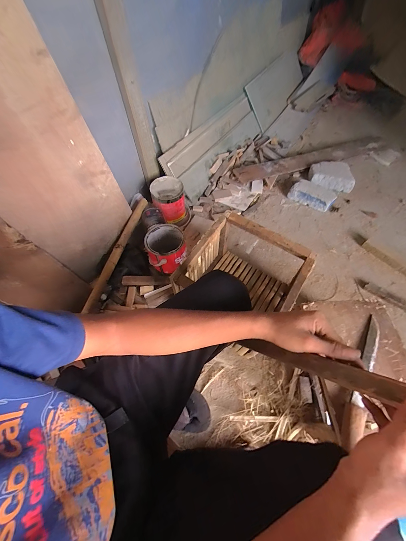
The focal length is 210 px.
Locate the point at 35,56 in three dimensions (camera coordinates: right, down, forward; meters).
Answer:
(-0.407, -0.521, 0.520)

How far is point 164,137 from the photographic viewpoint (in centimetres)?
102.2

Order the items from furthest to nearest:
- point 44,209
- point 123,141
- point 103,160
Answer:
point 123,141
point 103,160
point 44,209

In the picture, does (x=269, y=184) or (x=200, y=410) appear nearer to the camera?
(x=200, y=410)

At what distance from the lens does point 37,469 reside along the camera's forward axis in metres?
0.224

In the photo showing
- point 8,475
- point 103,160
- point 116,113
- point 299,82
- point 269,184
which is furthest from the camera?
point 299,82

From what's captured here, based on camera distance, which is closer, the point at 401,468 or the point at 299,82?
the point at 401,468

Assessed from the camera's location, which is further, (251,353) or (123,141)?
(123,141)

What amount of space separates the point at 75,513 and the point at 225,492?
22.0 cm

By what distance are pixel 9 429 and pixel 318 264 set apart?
1.009 meters

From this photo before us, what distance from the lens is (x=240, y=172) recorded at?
1191 mm

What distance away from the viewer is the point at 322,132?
155.3 centimetres

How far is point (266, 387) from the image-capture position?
687 mm

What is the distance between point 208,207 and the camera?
43.76 inches

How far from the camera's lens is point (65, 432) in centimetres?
28.0

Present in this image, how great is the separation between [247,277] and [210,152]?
0.777 meters

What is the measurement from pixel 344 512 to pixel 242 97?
180.9 cm

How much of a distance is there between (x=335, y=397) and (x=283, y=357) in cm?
25.1

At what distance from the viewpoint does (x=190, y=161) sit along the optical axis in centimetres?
112.8

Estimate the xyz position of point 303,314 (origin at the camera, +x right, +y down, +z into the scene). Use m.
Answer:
(0.150, 0.066, 0.320)

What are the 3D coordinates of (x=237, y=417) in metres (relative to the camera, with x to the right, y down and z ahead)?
(0.106, 0.446, 0.650)

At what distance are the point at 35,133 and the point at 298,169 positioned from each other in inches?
48.00

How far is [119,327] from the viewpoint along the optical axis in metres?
0.334
